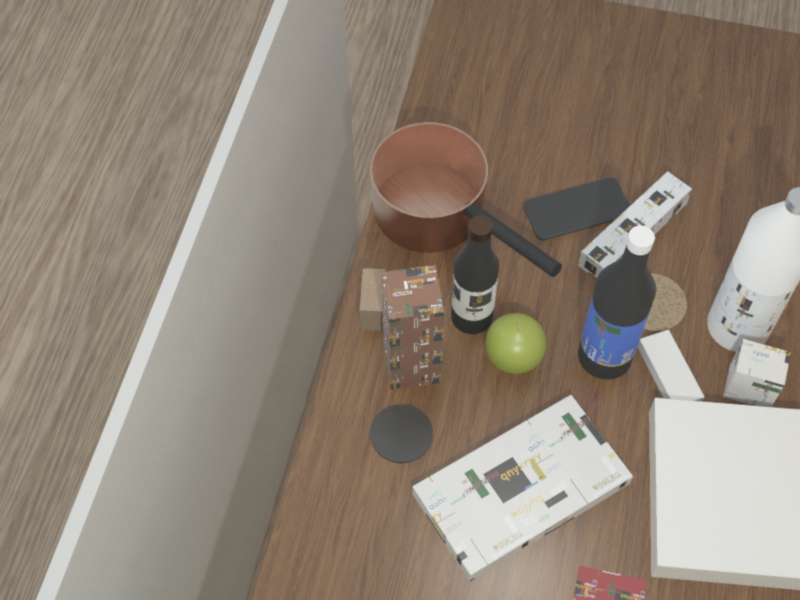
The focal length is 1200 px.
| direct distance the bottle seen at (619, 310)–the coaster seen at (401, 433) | 0.34 metres. |
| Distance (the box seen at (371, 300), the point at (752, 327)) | 0.52 metres. |
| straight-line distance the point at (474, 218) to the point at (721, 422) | 0.42 metres. |
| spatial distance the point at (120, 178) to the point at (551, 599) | 1.78 metres. |
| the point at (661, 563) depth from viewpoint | 1.48 metres. |
